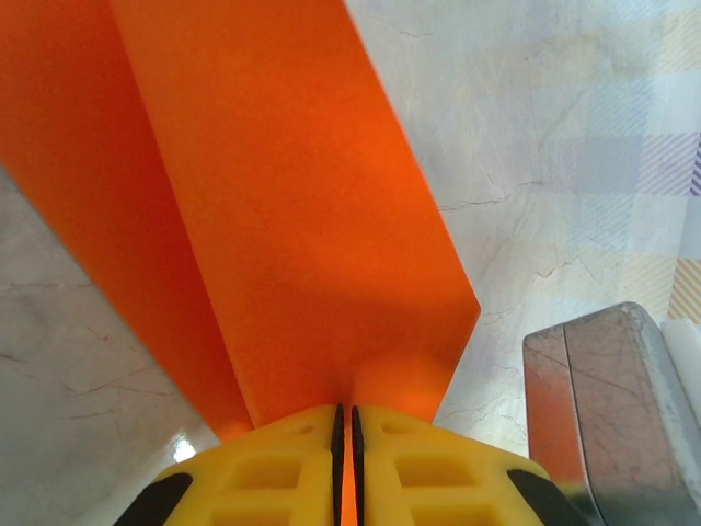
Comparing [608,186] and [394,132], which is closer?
[394,132]

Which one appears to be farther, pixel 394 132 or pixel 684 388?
pixel 394 132

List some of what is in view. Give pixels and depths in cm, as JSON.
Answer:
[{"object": "shiny grey metal block", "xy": [602, 407], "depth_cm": 7.3}, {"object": "paper", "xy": [275, 209], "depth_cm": 9.8}]

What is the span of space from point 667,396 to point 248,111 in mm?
92

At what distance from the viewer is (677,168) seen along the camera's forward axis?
461 millimetres

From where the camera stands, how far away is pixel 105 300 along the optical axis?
0.256ft

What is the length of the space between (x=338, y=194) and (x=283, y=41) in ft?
0.122

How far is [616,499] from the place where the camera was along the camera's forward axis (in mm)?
64

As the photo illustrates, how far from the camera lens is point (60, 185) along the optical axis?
0.069m

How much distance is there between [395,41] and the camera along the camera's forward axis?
12.2 cm

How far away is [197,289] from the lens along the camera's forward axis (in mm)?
87

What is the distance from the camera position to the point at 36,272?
0.229ft

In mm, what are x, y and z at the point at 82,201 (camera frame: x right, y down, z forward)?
(-44, -11, 72)

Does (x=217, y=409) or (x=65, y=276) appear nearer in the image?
(x=65, y=276)

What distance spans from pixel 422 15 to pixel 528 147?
0.090 metres

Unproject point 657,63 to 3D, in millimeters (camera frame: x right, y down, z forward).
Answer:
(249, -160, 338)

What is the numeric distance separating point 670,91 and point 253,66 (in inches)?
17.56

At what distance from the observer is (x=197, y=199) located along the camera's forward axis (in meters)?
0.085
